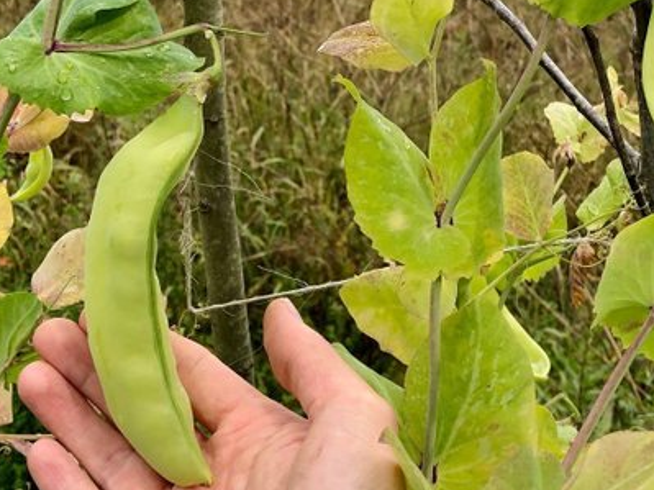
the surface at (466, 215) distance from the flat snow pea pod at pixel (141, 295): 4.7 inches
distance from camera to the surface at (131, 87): 17.0 inches
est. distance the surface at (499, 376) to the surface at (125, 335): 5.1 inches
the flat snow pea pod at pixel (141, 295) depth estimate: 18.9 inches
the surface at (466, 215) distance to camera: 16.6 inches
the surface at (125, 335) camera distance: 19.0 inches
